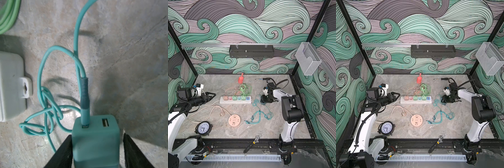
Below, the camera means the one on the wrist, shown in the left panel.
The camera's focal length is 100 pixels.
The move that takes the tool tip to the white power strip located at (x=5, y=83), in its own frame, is 0.103 m to the left, 0.039 m up and 0.038 m forward.
